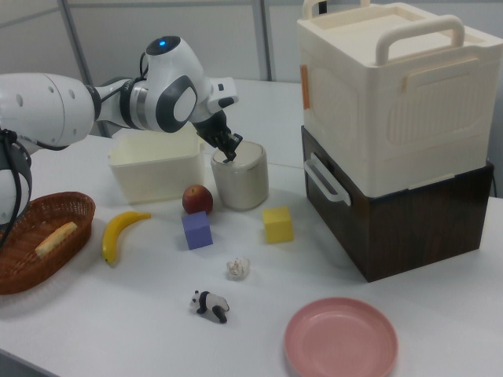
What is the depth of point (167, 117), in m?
0.87
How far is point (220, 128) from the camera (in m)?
1.04
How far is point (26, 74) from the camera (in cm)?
66.0
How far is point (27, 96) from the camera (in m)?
0.63
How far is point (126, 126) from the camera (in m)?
0.94
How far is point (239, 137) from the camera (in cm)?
106.9
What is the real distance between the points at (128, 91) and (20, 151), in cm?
32.6
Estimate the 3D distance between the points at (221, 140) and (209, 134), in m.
0.05
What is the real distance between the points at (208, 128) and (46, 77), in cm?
40.8
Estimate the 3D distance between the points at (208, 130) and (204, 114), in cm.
5.4
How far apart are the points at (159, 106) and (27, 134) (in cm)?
27.3
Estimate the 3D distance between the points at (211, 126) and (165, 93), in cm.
17.8
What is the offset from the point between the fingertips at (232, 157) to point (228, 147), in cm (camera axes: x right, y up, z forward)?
-0.7, 2.1, -4.8
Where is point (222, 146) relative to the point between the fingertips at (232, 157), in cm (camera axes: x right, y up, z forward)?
-1.9, 2.1, -7.0
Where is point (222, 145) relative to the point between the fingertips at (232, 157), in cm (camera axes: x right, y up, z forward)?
-1.9, 2.3, -7.1
